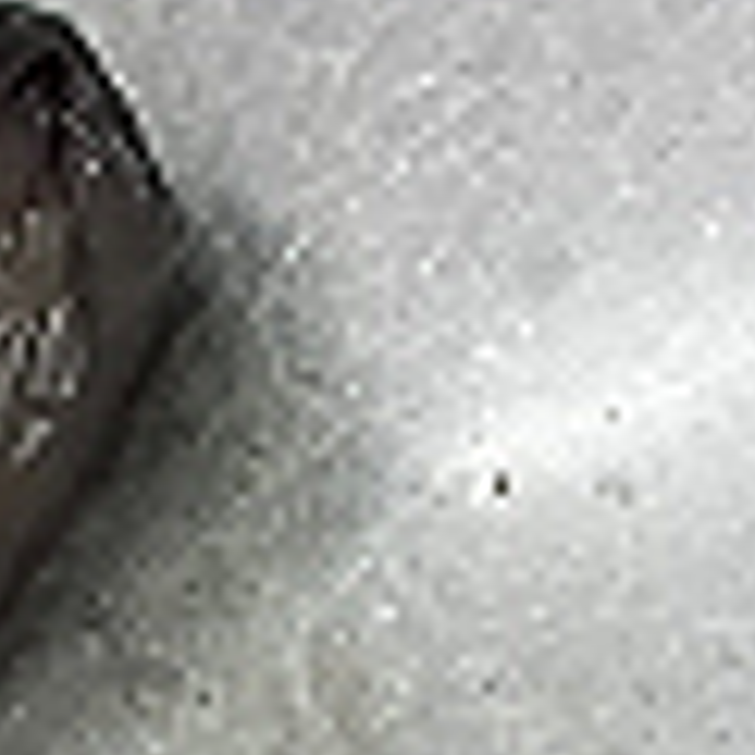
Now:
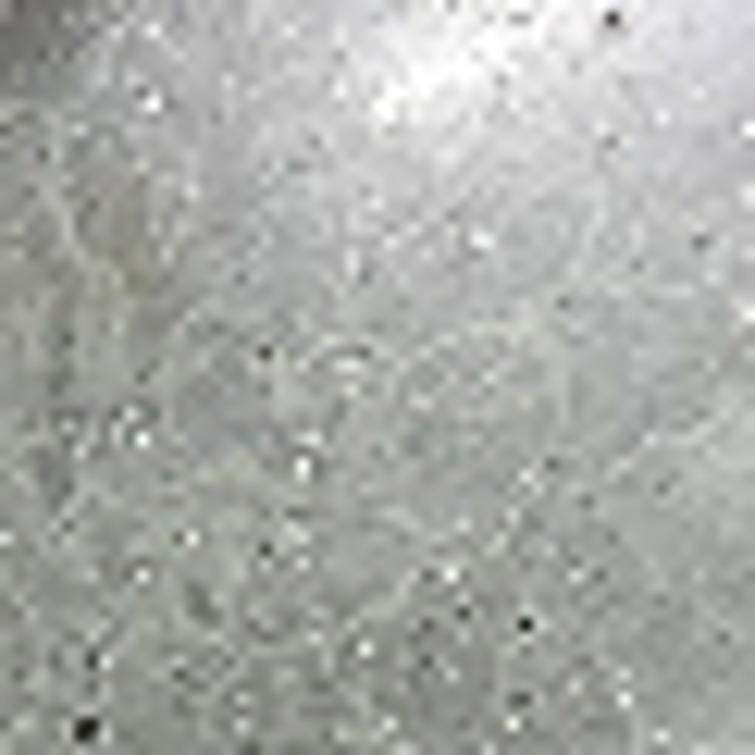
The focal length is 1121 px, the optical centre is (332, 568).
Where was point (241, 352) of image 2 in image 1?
out of view
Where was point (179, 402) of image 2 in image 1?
out of view
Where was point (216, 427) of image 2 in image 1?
out of view
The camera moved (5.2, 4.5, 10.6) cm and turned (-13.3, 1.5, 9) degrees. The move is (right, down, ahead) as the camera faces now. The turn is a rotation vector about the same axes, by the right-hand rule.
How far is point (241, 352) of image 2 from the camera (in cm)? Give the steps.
Match in image 1: out of view, so can't triangulate
Depth by eye ≈ 29.3 cm
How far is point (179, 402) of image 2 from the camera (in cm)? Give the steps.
Match in image 1: out of view, so can't triangulate
Depth by eye ≈ 30.4 cm
